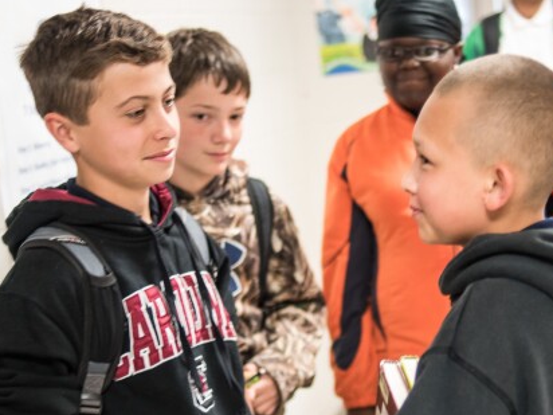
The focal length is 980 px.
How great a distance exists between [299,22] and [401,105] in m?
1.92

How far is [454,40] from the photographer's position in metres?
2.26

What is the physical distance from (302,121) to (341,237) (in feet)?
6.12

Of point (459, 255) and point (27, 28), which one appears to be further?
point (27, 28)

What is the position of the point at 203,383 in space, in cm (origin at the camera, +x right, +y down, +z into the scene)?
(-12, 28, 158)

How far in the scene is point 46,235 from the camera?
148 cm

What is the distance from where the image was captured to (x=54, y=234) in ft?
4.87

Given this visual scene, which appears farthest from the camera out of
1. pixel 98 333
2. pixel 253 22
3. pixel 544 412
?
pixel 253 22

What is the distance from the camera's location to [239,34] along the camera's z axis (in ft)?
11.3

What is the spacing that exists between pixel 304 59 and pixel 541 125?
2.88 metres

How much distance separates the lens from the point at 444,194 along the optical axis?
1247mm

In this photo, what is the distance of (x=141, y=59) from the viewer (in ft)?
5.24

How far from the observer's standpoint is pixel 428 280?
215 centimetres

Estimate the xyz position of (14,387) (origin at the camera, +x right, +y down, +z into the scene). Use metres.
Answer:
(-0.37, 0.25, 1.39)

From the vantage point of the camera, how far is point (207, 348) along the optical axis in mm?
1628

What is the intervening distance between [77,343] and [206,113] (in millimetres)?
692

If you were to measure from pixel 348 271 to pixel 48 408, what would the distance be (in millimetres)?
974

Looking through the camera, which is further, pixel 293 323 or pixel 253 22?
pixel 253 22

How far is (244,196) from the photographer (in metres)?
2.10

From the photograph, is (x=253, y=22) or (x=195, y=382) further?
(x=253, y=22)

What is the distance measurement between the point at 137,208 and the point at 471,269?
2.15 feet

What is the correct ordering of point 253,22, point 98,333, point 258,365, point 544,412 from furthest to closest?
point 253,22
point 258,365
point 98,333
point 544,412

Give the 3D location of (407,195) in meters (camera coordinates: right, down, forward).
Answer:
(0.28, -0.03, 2.13)
